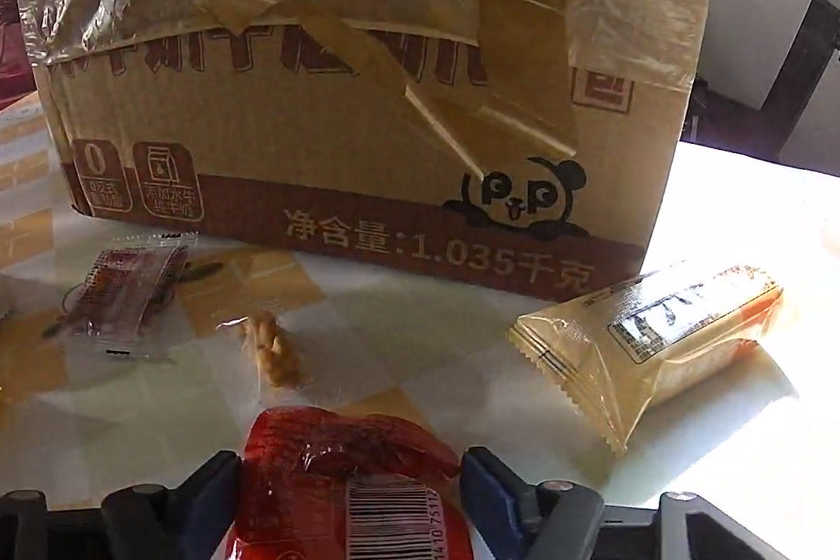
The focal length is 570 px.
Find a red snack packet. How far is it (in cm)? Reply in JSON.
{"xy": [351, 523], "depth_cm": 11.4}
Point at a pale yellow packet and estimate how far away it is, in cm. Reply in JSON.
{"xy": [620, 348], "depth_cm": 16.5}
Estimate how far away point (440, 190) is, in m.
0.203
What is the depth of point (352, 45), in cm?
17.6
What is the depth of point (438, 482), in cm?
12.7
